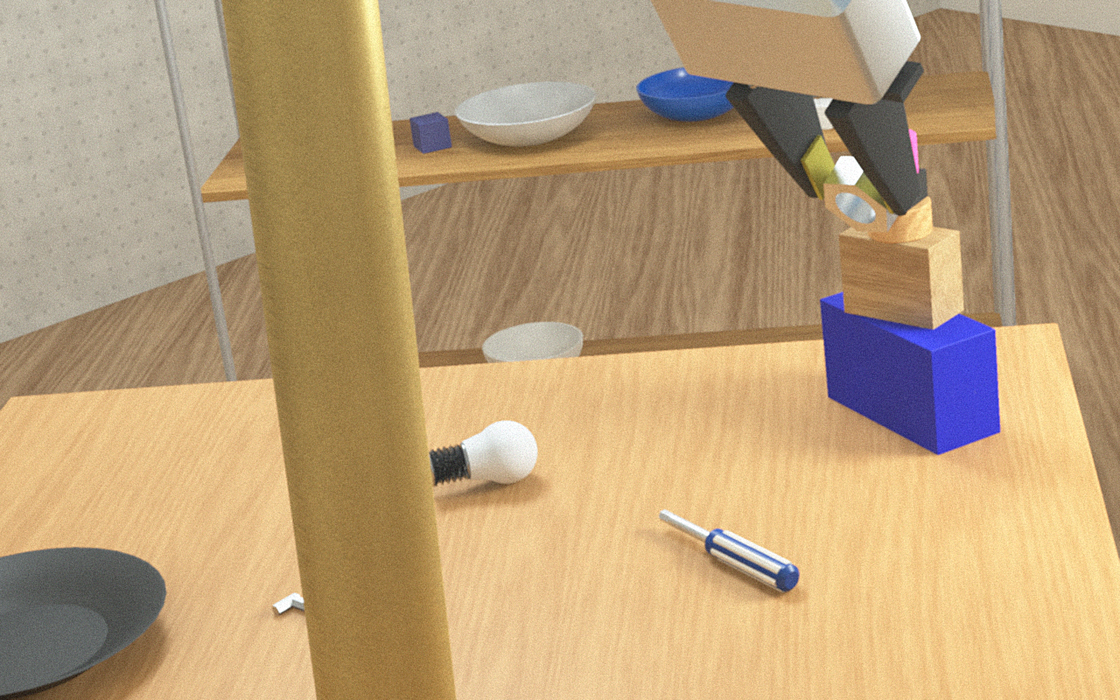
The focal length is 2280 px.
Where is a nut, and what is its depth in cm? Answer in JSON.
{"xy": [856, 199], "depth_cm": 105.6}
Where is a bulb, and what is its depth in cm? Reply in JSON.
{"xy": [486, 456], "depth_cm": 150.4}
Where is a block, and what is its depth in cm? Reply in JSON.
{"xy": [914, 375], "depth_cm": 148.5}
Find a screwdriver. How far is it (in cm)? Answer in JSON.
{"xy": [740, 554], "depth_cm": 136.3}
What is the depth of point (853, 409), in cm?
156.6
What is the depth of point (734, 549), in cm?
136.8
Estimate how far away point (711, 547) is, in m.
1.385
